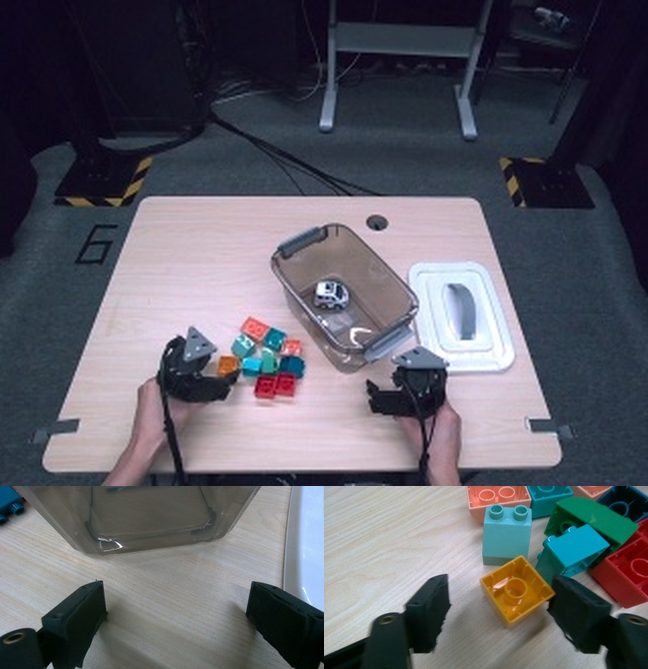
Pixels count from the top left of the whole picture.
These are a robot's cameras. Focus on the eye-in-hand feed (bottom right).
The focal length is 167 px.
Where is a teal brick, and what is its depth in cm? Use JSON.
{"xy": [571, 549], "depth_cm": 9.6}
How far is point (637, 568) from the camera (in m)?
0.10
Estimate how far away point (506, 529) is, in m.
0.11
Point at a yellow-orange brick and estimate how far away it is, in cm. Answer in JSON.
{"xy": [515, 589], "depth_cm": 9.3}
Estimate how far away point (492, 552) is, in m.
0.12
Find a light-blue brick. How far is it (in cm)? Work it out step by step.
Position in the image: (508, 533)
Edges: (483, 534), (530, 536)
Span in the image = √((530 - 483)² + (536 - 534)²) = 47 px
True span ≈ 3.2 cm
Distance from the camera = focal length · true span / span in the image = 167 · 3.2 / 47 = 11.4 cm
